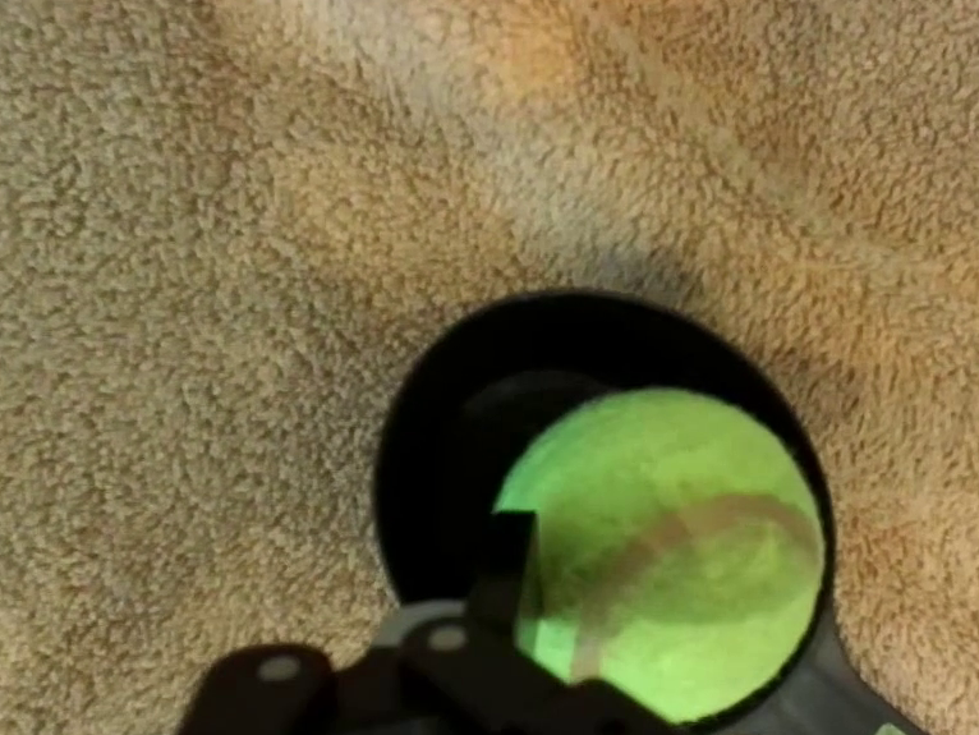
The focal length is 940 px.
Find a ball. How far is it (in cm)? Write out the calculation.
Position in the image: (658, 482)
Opposite edges: (504, 485), (815, 607)
Size in the image = sqrt((815 - 504)**2 + (607 - 485)**2) = 334 px
Real size ~ 6.0 cm
Depth = focal length * real size / size in the image = 940 * 6.0 / 334 = 16.9 cm
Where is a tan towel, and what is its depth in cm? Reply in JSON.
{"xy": [164, 194], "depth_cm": 19.4}
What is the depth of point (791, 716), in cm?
18.5
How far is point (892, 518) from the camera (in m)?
0.225
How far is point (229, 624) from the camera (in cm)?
19.7
